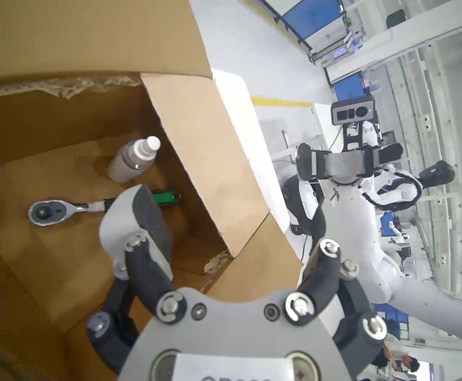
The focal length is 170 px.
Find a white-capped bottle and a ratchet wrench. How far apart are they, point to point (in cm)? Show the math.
White-capped bottle: at (131, 162), depth ≈ 20.7 cm
Ratchet wrench: at (47, 212), depth ≈ 18.5 cm
Difference in the image plane ≈ 10.8 cm
Depth difference = 20.7 − 18.5 = 2.2 cm
Total distance = √(difference in the image plane² + depth difference²) = √(10.8² + 2.2²) = 11.0 cm
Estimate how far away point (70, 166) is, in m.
0.231
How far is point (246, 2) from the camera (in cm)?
218.6
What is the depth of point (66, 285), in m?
0.208
